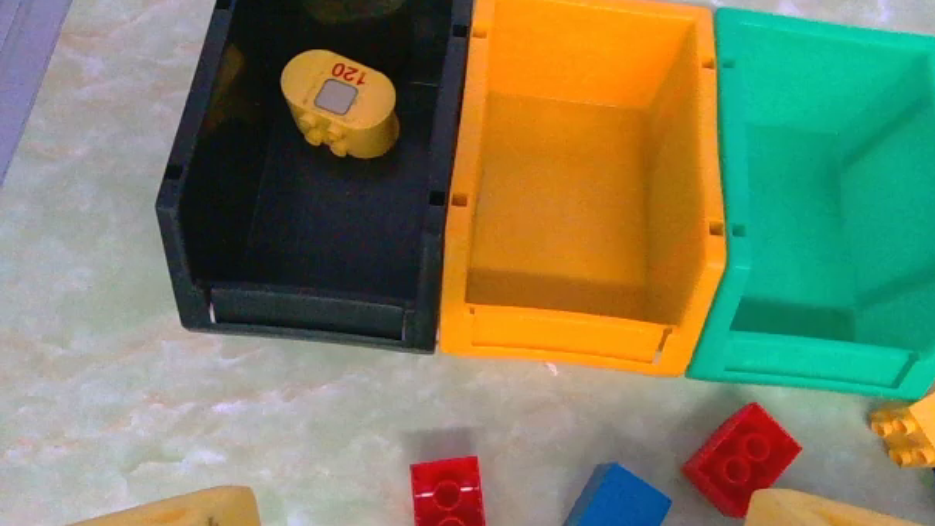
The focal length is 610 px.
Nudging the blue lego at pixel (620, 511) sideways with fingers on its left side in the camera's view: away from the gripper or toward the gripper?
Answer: away from the gripper
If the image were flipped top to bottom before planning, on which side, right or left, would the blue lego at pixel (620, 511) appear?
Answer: right
